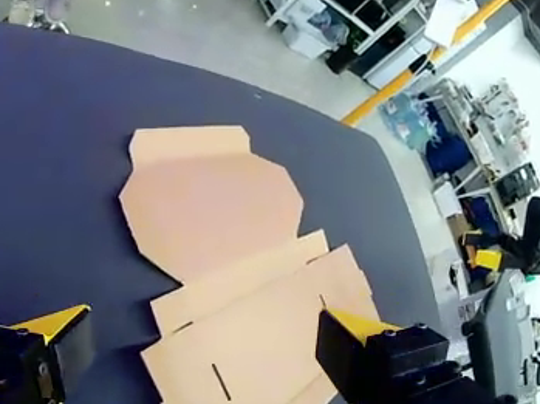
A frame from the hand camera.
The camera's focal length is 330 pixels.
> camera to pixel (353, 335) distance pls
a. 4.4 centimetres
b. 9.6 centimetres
b. 9.6 centimetres
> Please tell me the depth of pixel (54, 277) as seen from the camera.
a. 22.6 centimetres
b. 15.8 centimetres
a. 22.6 centimetres
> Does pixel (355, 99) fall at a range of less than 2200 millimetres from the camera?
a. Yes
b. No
b. No
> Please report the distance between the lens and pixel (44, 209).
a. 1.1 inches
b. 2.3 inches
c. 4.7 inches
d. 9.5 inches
d. 9.5 inches
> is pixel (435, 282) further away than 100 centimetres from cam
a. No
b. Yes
b. Yes
